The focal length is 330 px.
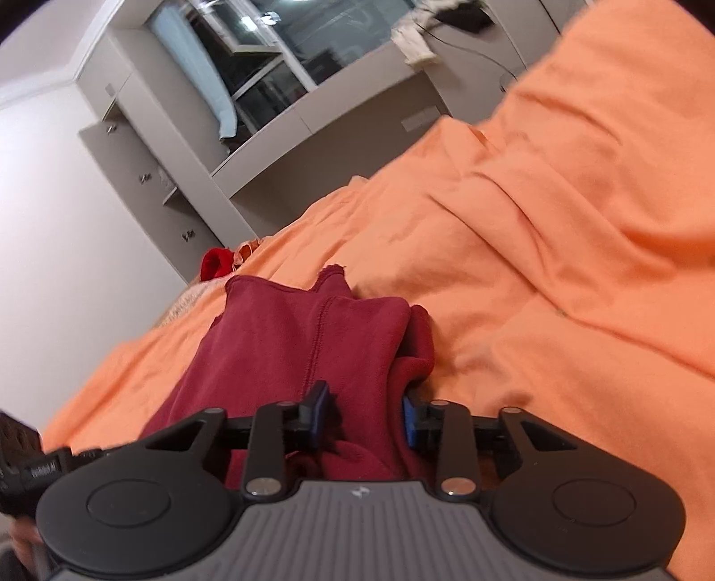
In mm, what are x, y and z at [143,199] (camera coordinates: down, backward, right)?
(-820, -1914, -1585)

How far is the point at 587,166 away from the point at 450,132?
0.269m

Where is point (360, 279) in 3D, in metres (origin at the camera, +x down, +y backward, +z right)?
(-0.028, -0.278, -0.002)

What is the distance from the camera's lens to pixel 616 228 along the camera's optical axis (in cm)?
14.8

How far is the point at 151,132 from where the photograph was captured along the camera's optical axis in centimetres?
167.0

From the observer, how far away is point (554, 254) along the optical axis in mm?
173

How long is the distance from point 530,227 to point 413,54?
149.3cm

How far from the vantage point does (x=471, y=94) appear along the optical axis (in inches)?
50.09

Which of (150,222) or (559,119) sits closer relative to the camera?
(559,119)

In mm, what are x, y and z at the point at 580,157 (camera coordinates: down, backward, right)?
(-106, -173, 149)

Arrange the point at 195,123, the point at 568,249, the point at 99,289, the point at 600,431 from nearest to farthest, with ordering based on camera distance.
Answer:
the point at 600,431 < the point at 568,249 < the point at 99,289 < the point at 195,123

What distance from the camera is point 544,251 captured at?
18.0 cm

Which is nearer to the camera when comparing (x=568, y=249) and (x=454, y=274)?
(x=568, y=249)

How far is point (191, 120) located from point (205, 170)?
0.436m

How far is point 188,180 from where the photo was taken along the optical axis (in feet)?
6.135

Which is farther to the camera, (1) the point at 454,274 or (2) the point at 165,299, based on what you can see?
(2) the point at 165,299

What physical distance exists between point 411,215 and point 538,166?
0.419 feet

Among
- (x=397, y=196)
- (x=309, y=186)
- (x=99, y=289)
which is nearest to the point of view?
(x=397, y=196)

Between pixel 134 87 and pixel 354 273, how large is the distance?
2.456 m

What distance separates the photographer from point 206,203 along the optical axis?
1958mm

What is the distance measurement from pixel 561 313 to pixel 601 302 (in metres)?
0.025

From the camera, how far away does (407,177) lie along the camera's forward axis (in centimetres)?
44.1

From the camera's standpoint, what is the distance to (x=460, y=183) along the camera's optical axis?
0.260m
